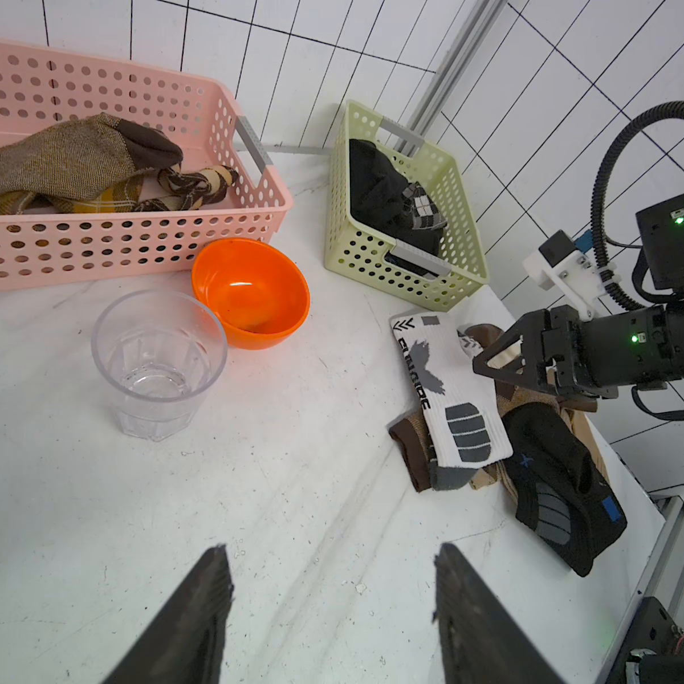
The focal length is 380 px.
Query: To move the white sock at (457, 395) onto the spot where the green basket at (358, 245) is, which way and how far in camera left/right, up/down and forward/back? Roughly is fine.
Result: left by 105 millimeters, up by 162 millimeters, forward by 30 millimeters
Query: Does the gripper move toward the orange bowl at (248, 281) when it travels right?
Result: no
Query: Which way in the image, up or down, should the robot move the orange bowl at (248, 281) to put it at the white sock?
Result: down
Query: do the fingertips overshoot the orange bowl at (248, 281) when the gripper goes 200 millimeters forward?
Result: no
